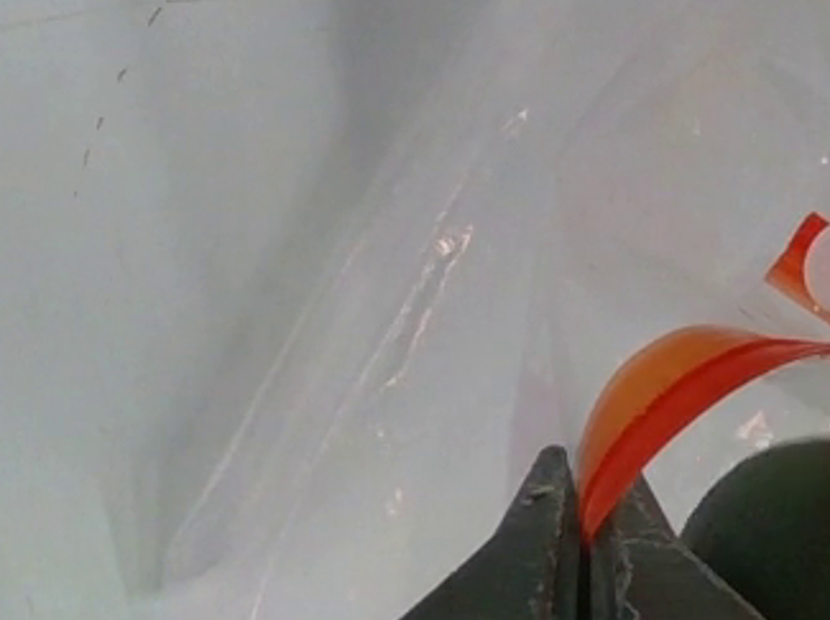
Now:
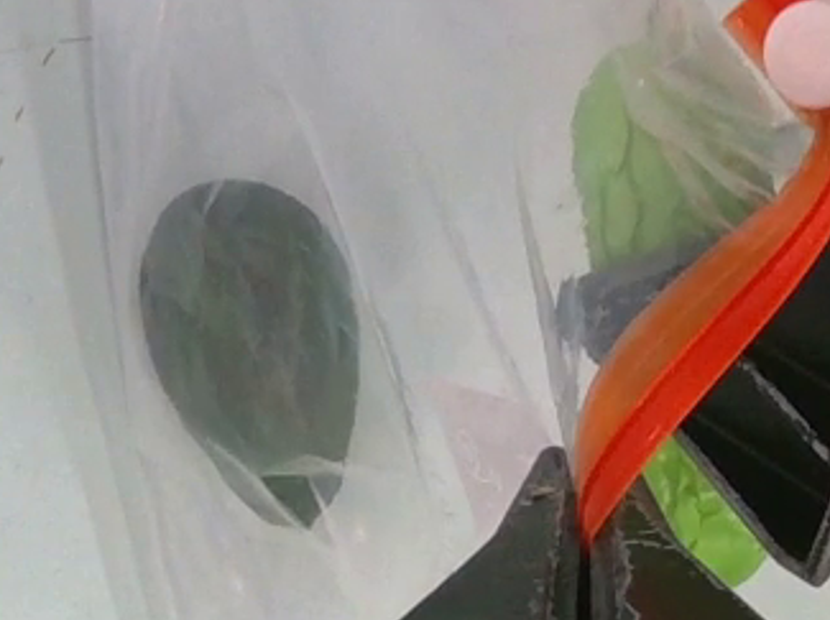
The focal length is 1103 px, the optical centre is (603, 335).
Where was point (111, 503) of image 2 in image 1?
[186, 478]
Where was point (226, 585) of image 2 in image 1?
[293, 570]
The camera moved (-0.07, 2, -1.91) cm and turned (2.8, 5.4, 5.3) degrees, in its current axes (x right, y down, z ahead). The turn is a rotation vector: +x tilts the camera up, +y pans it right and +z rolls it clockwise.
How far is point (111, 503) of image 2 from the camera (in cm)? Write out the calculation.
Match in image 1: (186, 478)
Lens distortion: small
With the camera's turn undone = (186, 478) rotated by (-2.8, -5.4, -5.3) degrees = (77, 585)
Disparity in y = 585 − 503 = 82 px
Pixels from centre = 585 − 335 = 250 px
Depth = (focal length × move down − pixels from centre × move ahead) / disparity = (1103 × 2 − 250 × (-1.91)) / 82 = (2206 − (-477.5)) / 82 = 2683.5 / 82 = 32.7 cm
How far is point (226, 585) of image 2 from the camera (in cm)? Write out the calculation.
Match in image 1: (293, 570)
Lens distortion: small
With the camera's turn undone = (293, 570) rotated by (-2.8, -5.4, -5.3) degrees = (200, 669)
Disparity in y = 669 − 585 = 84 px
Pixels from centre = 669 − 335 = 334 px
Depth = (focal length × move down − pixels from centre × move ahead) / disparity = (1103 × 2 − 334 × (-1.91)) / 84 = (2206 − (-637.94)) / 84 = 2843.94 / 84 = 33.9 cm
